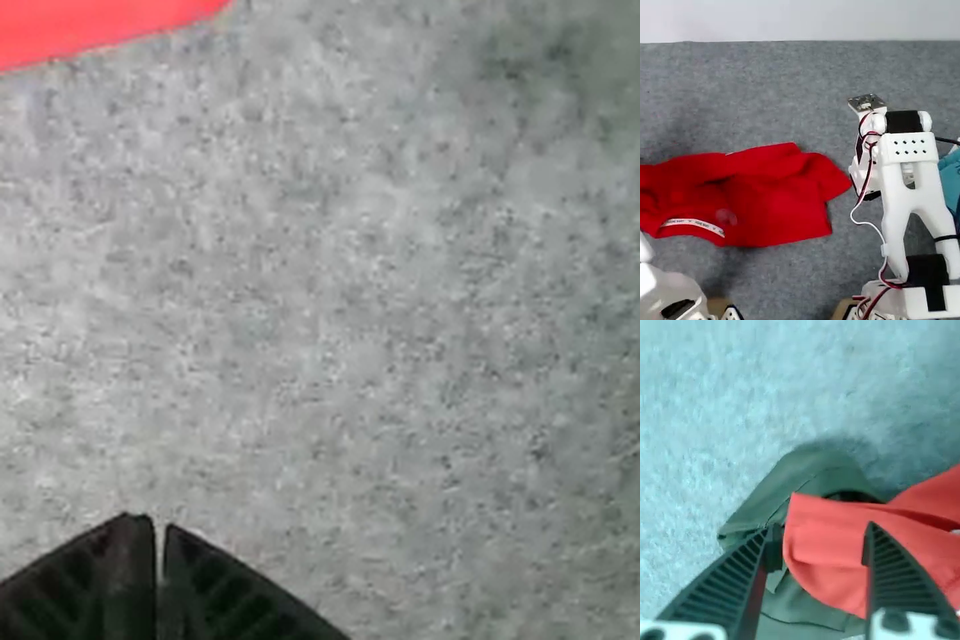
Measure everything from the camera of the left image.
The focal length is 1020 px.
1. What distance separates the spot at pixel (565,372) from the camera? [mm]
Roughly 211 millimeters from the viewpoint.
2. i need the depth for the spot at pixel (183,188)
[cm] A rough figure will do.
Estimated at 19 centimeters.
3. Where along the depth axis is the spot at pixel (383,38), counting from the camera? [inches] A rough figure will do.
Approximately 7 inches.
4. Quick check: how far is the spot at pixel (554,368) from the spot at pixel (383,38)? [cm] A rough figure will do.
roughly 7 centimeters
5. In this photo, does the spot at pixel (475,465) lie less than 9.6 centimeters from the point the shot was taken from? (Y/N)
N
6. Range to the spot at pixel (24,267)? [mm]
The camera is 196 millimeters from the spot at pixel (24,267).
